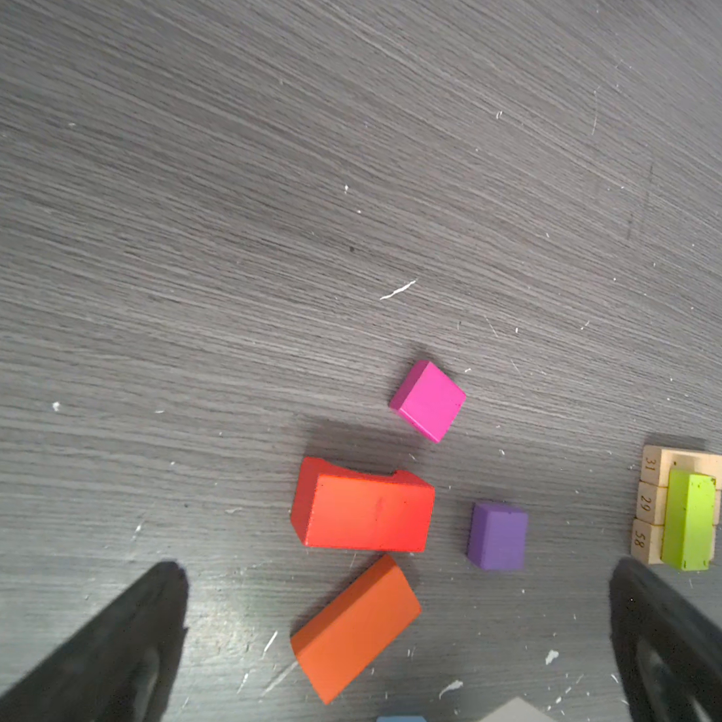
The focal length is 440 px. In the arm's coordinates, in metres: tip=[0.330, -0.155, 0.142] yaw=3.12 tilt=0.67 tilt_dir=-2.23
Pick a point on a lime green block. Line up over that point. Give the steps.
Lime green block: at (688, 508)
Spot straight below the gripper: (274, 465)
Gap right in the image: about 0.270 m
Gap up in the image: about -0.048 m
Image right, in the arm's axes = (cos(yaw), sin(yaw)) = (cos(3.12), sin(3.12)) = (-1.000, 0.022)
Image up, in the arm's axes = (-sin(yaw), cos(yaw)) = (-0.022, -1.000)
Move = gap right * image right + gap up * image up = 0.270 * (-1.000, 0.022) + (-0.048) * (-0.022, -1.000) = (-0.269, 0.054) m
New position = tip + move = (0.330, -0.155) + (-0.269, 0.054) = (0.061, -0.101) m
Distance to move = sqrt((-0.269)^2 + 0.054^2) = 0.274 m
Lined up before the move (within 0.02 m)? 0.274 >= 0.02, so no
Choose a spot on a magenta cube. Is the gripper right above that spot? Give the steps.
Magenta cube: at (427, 399)
Spot straight below the gripper: (274, 465)
Gap right in the image: about 0.075 m
Gap up in the image: about 0.028 m
Image right, in the arm's axes = (cos(yaw), sin(yaw)) = (cos(3.12), sin(3.12)) = (-1.000, 0.022)
Image up, in the arm's axes = (-sin(yaw), cos(yaw)) = (-0.022, -1.000)
Move = gap right * image right + gap up * image up = 0.075 * (-1.000, 0.022) + 0.028 * (-0.022, -1.000) = (-0.076, -0.026) m
New position = tip + move = (0.330, -0.155) + (-0.076, -0.026) = (0.254, -0.181) m
Distance to move = sqrt((-0.076)^2 + (-0.026)^2) = 0.080 m
Lined up (within 0.02 m)? 0.080 >= 0.02, so no
